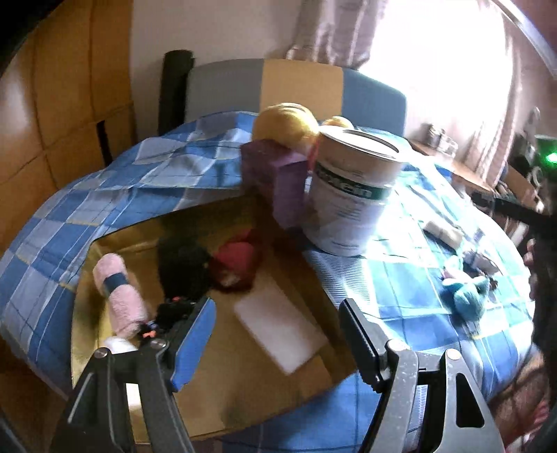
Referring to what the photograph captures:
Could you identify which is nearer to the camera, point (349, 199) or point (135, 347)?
point (135, 347)

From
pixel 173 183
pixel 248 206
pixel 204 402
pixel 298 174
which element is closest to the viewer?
pixel 204 402

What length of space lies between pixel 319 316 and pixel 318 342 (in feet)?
0.093

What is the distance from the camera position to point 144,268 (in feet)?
0.874

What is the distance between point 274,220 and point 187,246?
0.382 feet

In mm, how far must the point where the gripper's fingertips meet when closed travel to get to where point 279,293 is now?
127

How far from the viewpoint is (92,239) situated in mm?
302

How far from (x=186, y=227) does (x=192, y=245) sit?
0.063 m

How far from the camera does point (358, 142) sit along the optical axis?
0.789 feet

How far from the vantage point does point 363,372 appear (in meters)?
0.072

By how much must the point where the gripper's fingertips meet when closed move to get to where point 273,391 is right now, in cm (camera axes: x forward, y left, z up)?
(4.1, 0.2, -10.8)

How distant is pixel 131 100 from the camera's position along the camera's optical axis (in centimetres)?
90.0

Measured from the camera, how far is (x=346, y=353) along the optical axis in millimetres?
179

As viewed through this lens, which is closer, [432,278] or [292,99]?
[432,278]

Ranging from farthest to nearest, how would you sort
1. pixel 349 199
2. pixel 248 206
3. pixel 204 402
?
pixel 248 206
pixel 349 199
pixel 204 402

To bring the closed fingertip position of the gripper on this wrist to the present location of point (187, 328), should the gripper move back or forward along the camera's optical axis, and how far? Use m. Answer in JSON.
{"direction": "back", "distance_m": 0.048}

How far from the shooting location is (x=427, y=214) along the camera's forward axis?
44.6cm

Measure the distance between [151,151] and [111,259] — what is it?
550 millimetres

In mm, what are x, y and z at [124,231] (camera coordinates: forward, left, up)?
(260, 226, 18)

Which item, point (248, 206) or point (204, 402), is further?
point (248, 206)

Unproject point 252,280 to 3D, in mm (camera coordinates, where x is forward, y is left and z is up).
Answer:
(267, 30, -47)

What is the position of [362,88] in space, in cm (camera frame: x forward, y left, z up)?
(76.5, -41.3, 74.4)

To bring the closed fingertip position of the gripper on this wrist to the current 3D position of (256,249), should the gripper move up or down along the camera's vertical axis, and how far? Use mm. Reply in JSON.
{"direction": "up", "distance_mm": 27}

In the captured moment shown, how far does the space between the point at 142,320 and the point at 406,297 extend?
34.2cm

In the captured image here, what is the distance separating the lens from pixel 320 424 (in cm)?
14.6

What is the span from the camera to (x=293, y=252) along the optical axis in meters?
0.245

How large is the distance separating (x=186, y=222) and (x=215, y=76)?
89.7cm
